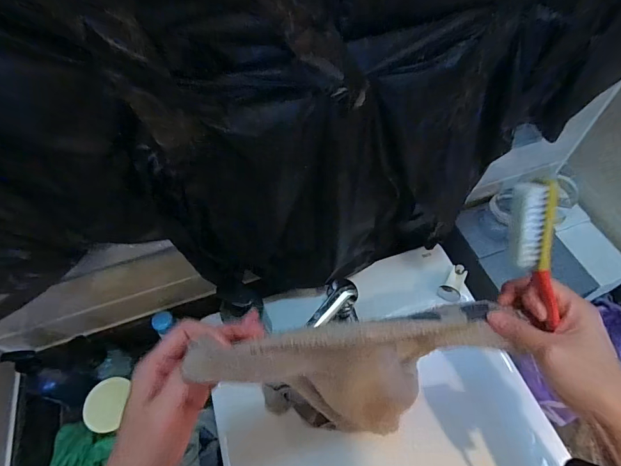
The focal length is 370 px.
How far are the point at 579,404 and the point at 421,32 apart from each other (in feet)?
1.161

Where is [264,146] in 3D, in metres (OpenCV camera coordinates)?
(-0.047, -0.089, 0.378)

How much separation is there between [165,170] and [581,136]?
73.7 centimetres

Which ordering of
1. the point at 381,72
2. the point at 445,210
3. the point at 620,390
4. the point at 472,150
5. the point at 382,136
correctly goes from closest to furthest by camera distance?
the point at 620,390 → the point at 381,72 → the point at 382,136 → the point at 472,150 → the point at 445,210

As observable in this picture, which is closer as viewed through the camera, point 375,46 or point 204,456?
point 375,46

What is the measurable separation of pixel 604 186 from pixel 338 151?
577mm

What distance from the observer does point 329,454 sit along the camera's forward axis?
58.7 cm

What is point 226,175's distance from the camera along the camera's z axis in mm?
389

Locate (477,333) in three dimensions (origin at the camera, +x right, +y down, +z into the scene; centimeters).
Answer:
(16.1, 9.7, 35.3)

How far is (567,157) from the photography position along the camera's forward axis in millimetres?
722

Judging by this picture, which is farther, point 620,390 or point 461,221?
point 461,221

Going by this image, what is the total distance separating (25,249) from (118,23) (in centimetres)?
26.6

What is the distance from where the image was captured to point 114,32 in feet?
0.898

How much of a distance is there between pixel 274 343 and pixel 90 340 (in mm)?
516

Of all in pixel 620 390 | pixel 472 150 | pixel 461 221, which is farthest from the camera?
pixel 461 221

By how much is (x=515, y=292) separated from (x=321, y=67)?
0.925 ft

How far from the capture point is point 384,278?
68.7cm

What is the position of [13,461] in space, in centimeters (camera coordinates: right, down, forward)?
(-46.1, 35.5, 58.1)

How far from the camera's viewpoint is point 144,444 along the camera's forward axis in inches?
10.14

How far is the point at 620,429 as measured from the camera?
10.81 inches

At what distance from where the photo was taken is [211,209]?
41.6 cm

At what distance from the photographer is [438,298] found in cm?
64.9

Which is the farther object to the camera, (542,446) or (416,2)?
(542,446)
